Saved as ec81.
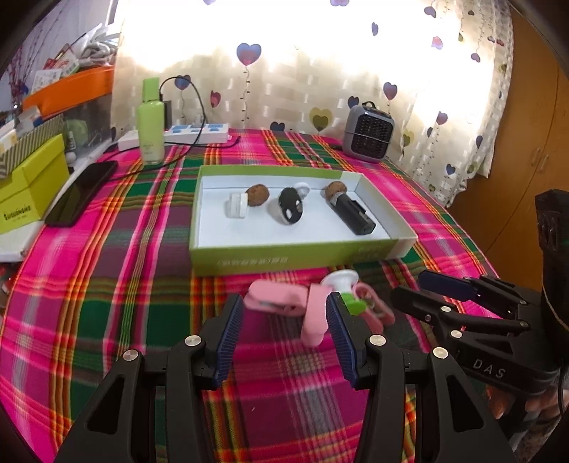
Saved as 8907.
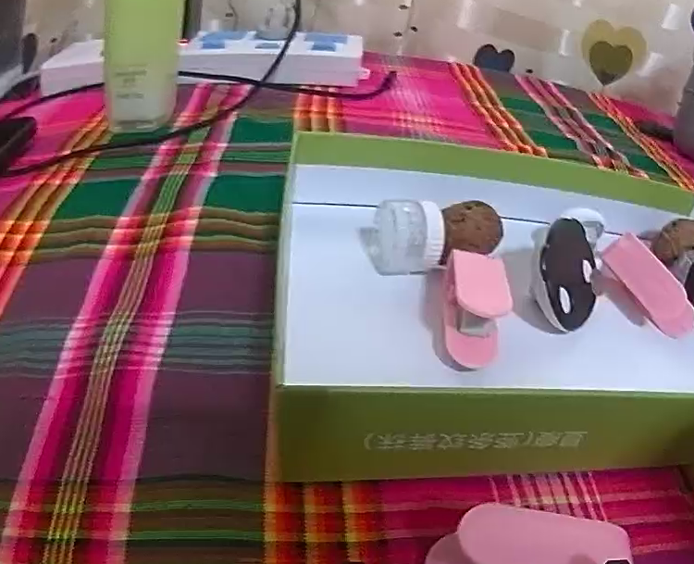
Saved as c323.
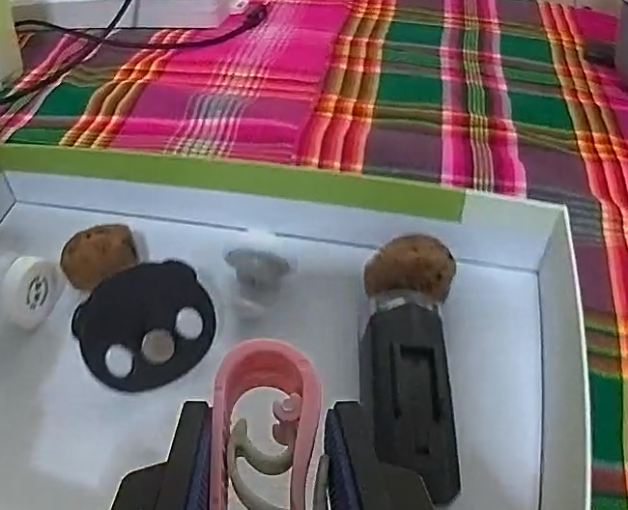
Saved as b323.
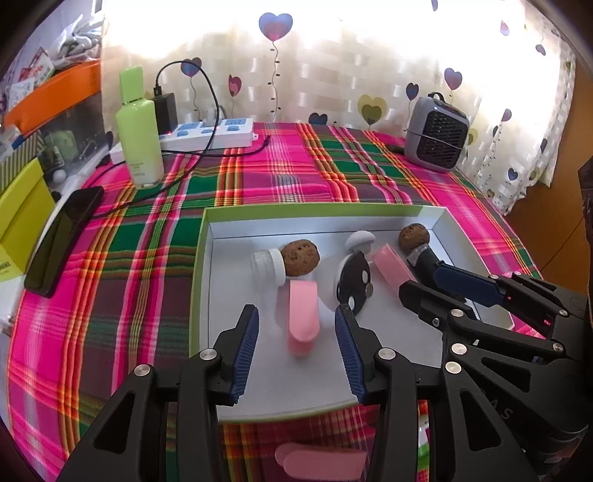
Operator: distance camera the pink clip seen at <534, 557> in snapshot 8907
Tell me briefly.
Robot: Looks like 10.6 cm.
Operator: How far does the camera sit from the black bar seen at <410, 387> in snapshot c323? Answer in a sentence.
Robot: It's 16.6 cm away.
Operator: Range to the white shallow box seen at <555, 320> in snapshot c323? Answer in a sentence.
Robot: The depth is 19.1 cm.
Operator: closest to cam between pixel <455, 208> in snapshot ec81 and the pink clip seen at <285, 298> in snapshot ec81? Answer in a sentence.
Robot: The pink clip seen at <285, 298> in snapshot ec81 sits closer.
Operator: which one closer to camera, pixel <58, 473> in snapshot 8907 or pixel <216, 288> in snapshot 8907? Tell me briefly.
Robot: pixel <58, 473> in snapshot 8907
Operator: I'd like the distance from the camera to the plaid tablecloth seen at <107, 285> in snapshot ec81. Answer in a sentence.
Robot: Its depth is about 15.0 cm.
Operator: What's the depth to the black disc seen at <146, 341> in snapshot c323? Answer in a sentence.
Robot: The depth is 17.6 cm.
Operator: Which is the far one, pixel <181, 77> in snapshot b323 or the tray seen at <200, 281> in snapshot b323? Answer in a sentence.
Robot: Pixel <181, 77> in snapshot b323 is deeper.
